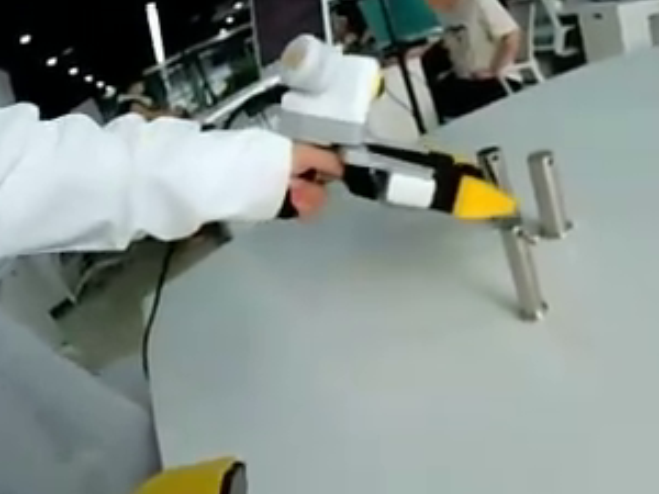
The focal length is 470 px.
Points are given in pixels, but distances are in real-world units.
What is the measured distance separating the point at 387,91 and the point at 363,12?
1.347 feet

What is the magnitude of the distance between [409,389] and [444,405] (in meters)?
0.026

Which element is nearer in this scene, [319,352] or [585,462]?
[585,462]

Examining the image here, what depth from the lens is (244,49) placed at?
512.3cm

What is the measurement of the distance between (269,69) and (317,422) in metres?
0.863

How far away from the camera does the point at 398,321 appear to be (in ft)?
1.015

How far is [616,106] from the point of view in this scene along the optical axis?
53.0 centimetres

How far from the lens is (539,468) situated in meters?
0.167

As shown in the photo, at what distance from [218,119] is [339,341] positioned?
18.58 inches

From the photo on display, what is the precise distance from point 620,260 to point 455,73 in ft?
7.543

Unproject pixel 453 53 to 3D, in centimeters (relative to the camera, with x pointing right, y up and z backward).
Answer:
(59.1, 101.4, -223.7)

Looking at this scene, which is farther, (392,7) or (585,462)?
(392,7)

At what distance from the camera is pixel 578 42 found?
121.10 inches

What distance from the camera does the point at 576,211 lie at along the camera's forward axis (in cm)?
33.5

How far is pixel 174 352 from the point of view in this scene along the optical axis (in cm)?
41.7

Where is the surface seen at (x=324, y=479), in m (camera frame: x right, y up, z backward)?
(-0.009, -0.116, -0.218)

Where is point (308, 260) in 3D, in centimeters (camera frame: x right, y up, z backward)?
(-2.1, -1.3, -46.2)

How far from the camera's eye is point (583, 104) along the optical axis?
583 mm

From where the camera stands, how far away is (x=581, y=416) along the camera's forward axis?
179mm

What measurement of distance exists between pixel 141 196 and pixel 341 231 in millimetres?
237

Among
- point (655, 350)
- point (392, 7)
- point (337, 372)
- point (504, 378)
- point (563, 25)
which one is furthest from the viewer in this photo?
point (563, 25)

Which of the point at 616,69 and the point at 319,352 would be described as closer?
the point at 319,352

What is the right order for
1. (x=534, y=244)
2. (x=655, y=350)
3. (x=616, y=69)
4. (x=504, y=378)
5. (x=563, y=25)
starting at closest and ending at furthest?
(x=655, y=350) < (x=504, y=378) < (x=534, y=244) < (x=616, y=69) < (x=563, y=25)
